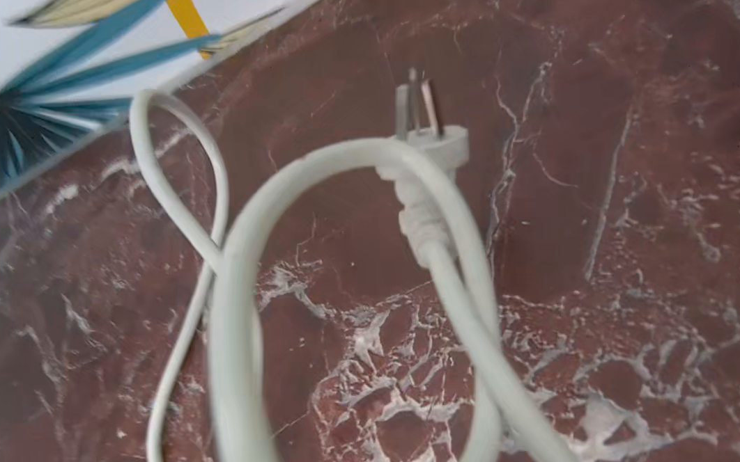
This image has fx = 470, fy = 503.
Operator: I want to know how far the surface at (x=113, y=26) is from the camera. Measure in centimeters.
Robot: 36.9 cm.
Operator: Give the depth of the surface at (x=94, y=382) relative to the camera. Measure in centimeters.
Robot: 31.8 cm.
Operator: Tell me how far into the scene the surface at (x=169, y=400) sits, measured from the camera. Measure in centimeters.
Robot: 27.6 cm.
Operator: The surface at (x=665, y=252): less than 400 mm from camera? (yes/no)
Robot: Yes.
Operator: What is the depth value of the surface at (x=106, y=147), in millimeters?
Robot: 399 mm.
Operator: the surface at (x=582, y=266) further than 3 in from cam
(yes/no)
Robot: Yes.
